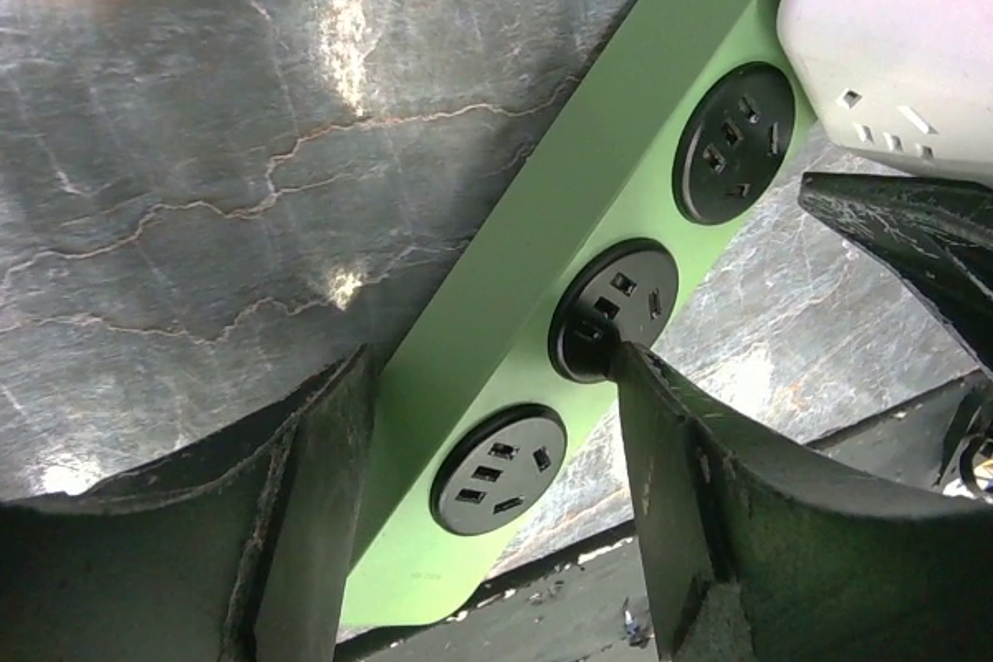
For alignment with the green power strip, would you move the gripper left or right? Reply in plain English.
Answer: Easy: right.
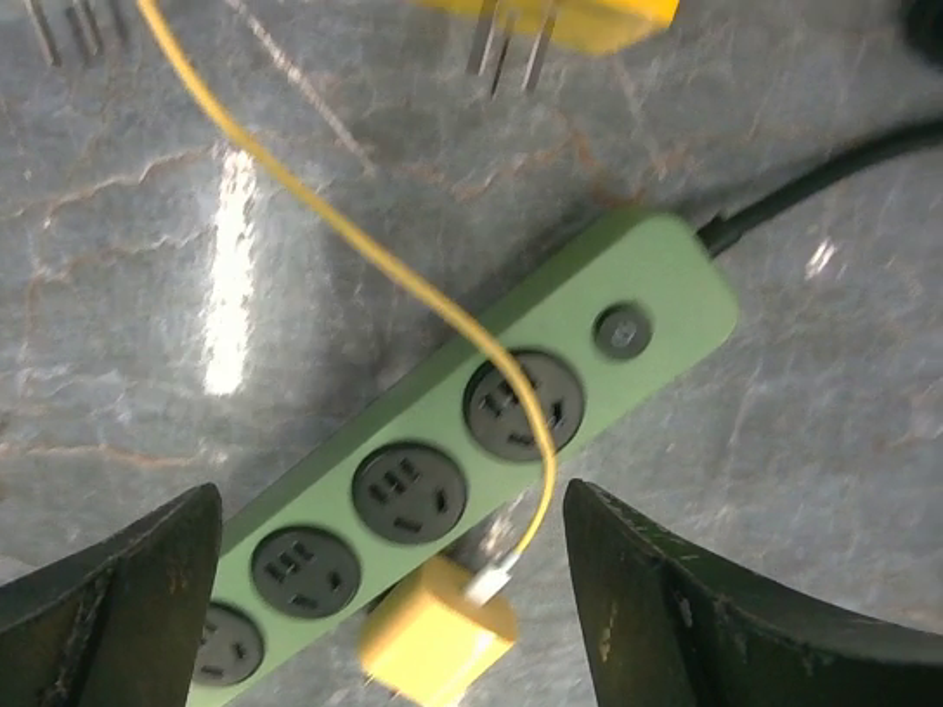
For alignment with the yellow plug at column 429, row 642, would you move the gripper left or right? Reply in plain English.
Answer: Easy: right.
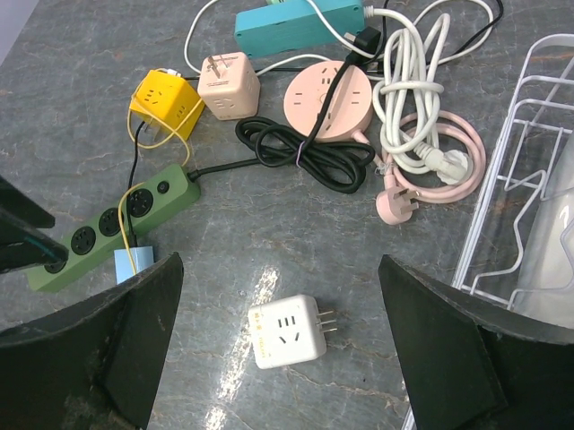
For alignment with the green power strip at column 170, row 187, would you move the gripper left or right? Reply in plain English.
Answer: Easy: left.
